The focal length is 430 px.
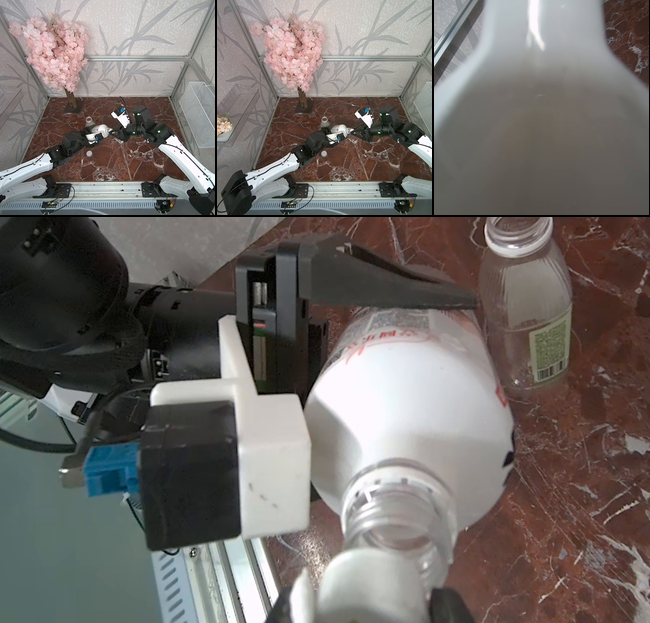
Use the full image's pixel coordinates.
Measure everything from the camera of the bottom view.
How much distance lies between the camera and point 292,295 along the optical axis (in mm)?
169

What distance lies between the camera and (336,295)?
0.549ft

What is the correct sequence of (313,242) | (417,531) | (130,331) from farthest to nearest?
(130,331), (313,242), (417,531)

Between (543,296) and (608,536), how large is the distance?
0.625 ft

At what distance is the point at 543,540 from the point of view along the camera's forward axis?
13.89 inches

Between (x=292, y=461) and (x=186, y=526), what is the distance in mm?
32

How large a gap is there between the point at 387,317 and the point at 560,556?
0.933 ft

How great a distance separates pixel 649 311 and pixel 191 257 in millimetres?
669

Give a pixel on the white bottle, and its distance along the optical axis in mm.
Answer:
(410, 406), 129 mm

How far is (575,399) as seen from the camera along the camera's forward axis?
375 millimetres

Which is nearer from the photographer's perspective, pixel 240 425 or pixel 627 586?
pixel 240 425

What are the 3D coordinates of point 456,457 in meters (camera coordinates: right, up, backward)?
(0.041, -0.010, -0.132)

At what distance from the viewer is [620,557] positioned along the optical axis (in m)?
0.33

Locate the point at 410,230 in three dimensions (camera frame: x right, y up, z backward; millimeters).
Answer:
(114, 235, -534)

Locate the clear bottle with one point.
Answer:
(525, 307)

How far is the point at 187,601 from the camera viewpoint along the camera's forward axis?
1.602 ft

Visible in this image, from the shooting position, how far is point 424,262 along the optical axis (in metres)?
0.51

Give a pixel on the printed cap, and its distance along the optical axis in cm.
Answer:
(365, 610), 8.8 cm

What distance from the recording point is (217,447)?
4.66 inches
